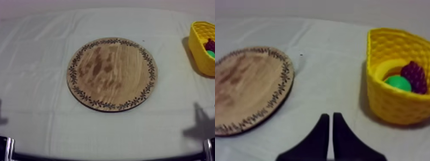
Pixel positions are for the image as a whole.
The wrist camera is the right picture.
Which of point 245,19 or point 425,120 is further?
point 245,19

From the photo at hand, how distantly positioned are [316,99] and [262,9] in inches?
21.37

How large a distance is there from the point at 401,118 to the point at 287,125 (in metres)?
0.207

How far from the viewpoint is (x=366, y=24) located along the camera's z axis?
584mm

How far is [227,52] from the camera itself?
1.612 feet

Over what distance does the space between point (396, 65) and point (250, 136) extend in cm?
36.2

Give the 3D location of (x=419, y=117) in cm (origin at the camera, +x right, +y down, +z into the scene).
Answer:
(17.0, 6.6, 25.4)

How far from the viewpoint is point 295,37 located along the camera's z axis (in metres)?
0.528

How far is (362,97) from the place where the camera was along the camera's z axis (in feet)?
1.131

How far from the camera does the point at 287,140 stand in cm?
27.8

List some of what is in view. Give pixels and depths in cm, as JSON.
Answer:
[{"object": "pear", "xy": [398, 82], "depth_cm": 29.8}]

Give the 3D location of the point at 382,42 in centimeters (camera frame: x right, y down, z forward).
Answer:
(14.2, -9.1, 37.2)

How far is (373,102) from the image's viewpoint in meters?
0.282

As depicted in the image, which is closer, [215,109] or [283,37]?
[215,109]

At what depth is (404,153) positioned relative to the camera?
0.806 ft

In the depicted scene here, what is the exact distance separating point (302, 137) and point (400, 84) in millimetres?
206

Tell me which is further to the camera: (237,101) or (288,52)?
(288,52)

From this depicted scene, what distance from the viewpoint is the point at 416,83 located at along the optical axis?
1.025ft
